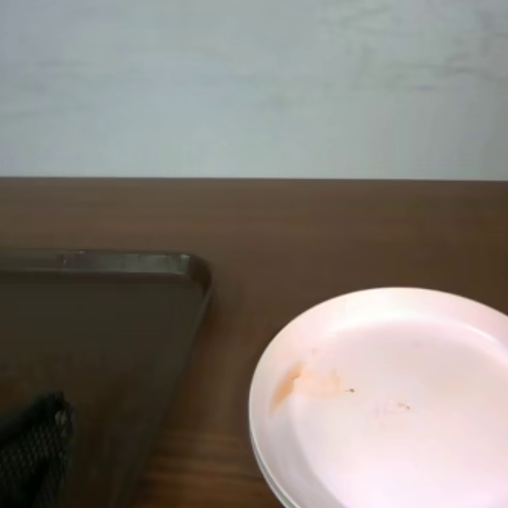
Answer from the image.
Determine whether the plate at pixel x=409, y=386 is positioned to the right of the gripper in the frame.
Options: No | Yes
Yes
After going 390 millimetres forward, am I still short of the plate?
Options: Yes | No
No
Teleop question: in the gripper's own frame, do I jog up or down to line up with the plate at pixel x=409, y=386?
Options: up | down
down
